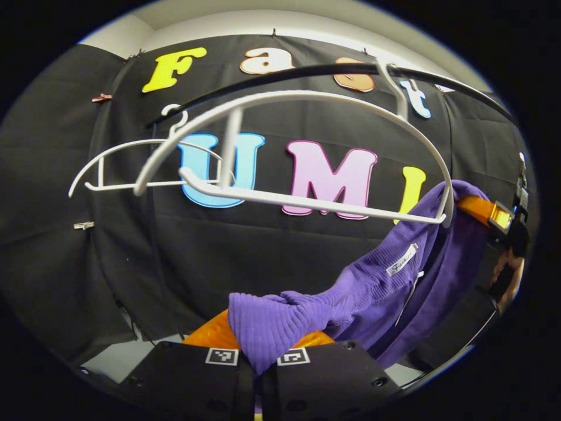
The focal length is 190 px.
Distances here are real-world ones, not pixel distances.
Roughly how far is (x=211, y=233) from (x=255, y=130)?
445 mm

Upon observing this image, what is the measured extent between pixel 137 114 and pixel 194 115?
1.042 feet

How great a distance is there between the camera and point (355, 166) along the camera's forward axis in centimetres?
61.4

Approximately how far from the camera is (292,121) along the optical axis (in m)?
0.577

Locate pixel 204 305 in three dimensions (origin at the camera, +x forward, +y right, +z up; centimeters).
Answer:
(70.4, -33.6, -50.0)

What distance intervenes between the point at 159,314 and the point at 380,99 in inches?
61.20

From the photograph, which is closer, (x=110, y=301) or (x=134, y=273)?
(x=110, y=301)

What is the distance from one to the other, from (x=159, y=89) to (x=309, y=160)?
731 mm

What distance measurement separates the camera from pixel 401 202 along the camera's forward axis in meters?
0.619

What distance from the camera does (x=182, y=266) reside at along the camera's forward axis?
0.662 meters

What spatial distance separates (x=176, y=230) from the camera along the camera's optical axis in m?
0.632

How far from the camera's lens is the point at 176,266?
0.662m

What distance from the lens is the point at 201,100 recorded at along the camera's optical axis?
0.215 m

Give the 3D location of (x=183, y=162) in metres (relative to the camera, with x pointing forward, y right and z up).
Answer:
(0.603, -0.355, 0.206)

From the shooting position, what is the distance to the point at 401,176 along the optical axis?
597 millimetres

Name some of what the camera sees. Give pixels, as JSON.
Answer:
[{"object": "purple sweater", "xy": [380, 286]}]
